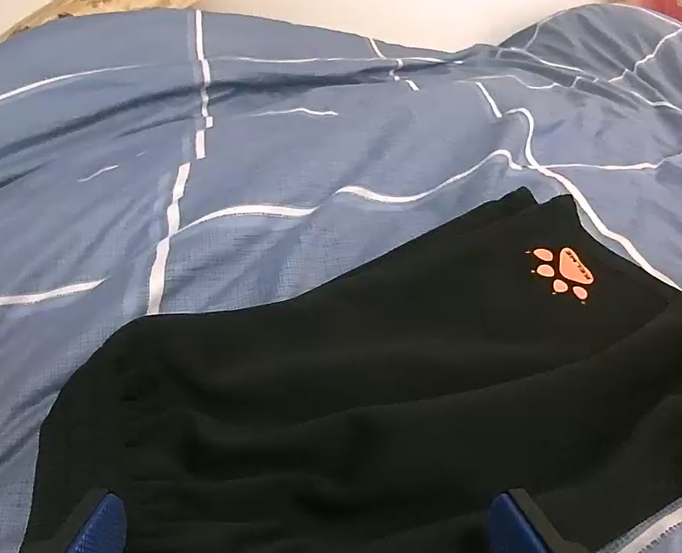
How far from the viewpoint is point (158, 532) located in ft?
0.388

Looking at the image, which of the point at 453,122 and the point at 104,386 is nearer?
the point at 104,386

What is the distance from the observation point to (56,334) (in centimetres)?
23.7

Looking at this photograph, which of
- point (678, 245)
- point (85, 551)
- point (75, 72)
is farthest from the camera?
point (75, 72)

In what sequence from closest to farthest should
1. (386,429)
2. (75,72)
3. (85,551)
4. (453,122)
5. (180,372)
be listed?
(85,551) < (386,429) < (180,372) < (453,122) < (75,72)

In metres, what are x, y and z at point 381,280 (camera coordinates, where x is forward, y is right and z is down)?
(0.238, 0.021, 0.002)

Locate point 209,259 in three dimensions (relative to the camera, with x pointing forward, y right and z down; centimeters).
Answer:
(27.3, -7.8, -1.2)

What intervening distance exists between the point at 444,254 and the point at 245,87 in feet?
1.695

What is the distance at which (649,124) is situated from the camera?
0.484 m

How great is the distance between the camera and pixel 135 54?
58.0 centimetres

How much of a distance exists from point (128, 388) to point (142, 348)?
0.019 m

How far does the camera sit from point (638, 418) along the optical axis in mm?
149

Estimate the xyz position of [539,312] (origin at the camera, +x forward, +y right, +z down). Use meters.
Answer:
(0.219, 0.098, 0.014)

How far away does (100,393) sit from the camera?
0.530ft

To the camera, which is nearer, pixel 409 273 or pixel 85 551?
pixel 85 551

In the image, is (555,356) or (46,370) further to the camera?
(46,370)

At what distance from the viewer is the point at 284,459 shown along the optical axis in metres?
0.150

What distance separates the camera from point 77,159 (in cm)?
52.2

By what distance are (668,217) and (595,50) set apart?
0.654 meters

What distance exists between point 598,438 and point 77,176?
54.9 cm

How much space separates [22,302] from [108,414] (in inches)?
6.67

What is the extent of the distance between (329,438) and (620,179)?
0.370m

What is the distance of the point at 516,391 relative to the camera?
16.2 cm
